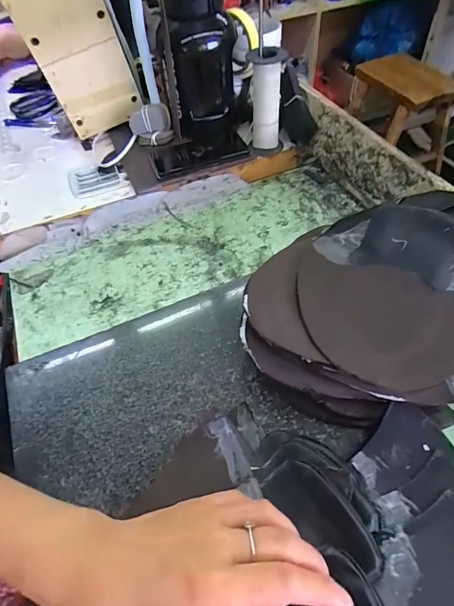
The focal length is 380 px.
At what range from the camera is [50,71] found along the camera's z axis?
59.3 centimetres

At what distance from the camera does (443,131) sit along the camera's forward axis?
1.557 metres

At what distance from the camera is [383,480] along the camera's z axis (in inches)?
11.23

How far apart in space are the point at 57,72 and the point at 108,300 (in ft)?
1.294

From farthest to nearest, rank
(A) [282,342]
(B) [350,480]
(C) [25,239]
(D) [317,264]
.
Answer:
(C) [25,239] → (D) [317,264] → (A) [282,342] → (B) [350,480]

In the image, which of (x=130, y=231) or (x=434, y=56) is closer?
(x=130, y=231)

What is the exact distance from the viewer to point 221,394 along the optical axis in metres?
0.371

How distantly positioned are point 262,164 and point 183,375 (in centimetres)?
41.6

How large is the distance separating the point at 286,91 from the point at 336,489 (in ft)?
1.948

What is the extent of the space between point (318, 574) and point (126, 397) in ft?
0.761

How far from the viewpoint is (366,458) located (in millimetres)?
294

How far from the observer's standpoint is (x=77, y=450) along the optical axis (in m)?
0.347

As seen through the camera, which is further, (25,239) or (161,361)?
(25,239)

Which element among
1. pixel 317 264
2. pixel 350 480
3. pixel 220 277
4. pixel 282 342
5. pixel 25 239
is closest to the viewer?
pixel 350 480

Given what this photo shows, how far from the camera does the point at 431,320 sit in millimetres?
320

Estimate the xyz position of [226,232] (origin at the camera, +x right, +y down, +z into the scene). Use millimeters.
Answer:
(0, -105, 562)

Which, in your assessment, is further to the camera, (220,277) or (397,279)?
(220,277)

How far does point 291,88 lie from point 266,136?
0.086 m

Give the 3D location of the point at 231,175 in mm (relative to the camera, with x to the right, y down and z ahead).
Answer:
(8, -212, 627)

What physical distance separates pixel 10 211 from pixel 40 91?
0.413m

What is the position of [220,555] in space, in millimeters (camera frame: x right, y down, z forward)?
(-4, 134, 200)

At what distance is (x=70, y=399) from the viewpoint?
1.243ft

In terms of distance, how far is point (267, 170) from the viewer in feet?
2.156
